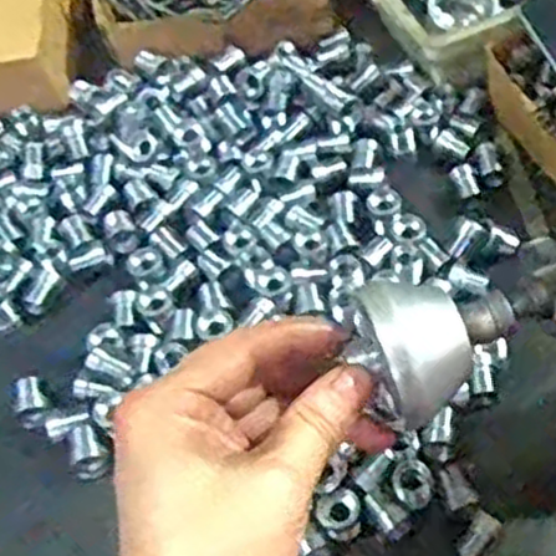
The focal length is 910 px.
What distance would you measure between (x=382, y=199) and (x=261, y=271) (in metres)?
0.087

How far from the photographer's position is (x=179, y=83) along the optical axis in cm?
63.5

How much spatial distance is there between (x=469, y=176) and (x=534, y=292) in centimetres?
25.0

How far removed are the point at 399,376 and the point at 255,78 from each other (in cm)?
36.9

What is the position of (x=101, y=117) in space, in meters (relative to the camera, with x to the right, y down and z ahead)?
(-0.118, -0.108, 0.635)

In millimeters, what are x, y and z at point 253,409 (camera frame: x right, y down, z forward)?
(-9, 48, 335)

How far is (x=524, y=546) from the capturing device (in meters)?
0.430

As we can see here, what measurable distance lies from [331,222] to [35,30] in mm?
244

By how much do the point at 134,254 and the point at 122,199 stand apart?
0.170 ft

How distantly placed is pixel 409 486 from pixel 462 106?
0.891 ft

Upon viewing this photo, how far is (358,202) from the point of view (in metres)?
0.563

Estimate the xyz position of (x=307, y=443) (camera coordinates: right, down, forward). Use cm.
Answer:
(1.0, 5.3, 29.4)

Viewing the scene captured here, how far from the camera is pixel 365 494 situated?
44.7 centimetres

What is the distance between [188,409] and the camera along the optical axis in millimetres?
298

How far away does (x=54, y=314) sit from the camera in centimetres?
55.7

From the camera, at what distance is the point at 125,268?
56.6cm

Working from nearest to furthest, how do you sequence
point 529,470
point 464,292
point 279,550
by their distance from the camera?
point 279,550, point 529,470, point 464,292

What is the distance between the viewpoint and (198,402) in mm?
301

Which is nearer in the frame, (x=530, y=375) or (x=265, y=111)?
(x=530, y=375)

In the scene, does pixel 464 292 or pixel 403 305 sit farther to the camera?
pixel 464 292

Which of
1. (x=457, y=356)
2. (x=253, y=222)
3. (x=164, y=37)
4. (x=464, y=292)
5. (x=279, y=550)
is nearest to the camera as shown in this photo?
(x=279, y=550)

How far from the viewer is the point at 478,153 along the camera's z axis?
1.894ft

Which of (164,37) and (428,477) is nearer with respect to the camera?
(428,477)
